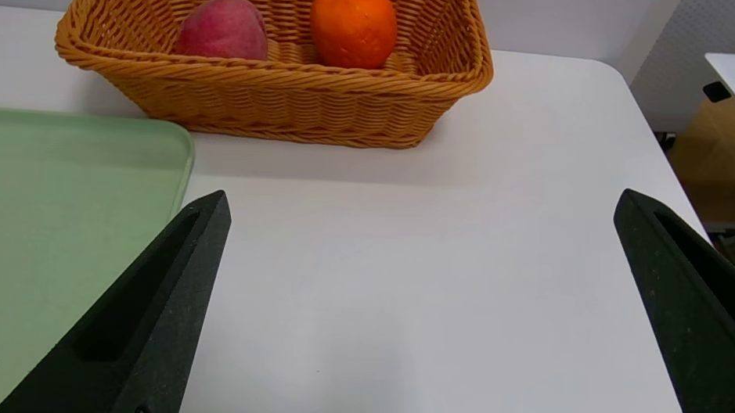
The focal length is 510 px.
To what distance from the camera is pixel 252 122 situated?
39.9 centimetres

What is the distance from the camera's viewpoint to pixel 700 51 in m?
1.402

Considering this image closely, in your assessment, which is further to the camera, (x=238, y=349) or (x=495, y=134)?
(x=495, y=134)

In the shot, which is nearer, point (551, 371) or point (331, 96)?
point (551, 371)

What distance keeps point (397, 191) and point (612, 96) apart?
0.270 meters

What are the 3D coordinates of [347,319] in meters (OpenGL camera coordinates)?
(-0.012, -0.070, -0.313)

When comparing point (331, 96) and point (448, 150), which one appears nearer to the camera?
point (331, 96)

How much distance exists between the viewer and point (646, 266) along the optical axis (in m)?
0.111

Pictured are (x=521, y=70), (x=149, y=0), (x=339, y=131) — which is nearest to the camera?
(x=339, y=131)

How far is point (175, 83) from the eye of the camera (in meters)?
0.341

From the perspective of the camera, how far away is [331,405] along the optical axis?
27.5 centimetres

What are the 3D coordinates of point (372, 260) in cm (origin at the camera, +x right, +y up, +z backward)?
(0.4, -3.7, -34.6)

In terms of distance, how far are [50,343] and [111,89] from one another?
23.9 centimetres

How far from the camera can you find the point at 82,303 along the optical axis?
0.302 meters

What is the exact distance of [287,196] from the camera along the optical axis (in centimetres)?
37.8

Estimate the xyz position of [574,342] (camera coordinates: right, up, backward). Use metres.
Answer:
(0.131, -0.086, -0.317)

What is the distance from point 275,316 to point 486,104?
0.947 feet

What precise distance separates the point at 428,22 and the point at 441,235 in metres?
0.221

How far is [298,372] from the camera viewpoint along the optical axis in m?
0.287

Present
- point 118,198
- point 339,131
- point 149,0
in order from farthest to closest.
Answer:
point 149,0 > point 339,131 > point 118,198

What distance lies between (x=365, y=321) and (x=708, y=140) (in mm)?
1918

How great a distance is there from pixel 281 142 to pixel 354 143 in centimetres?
6.0

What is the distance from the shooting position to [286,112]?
0.383m
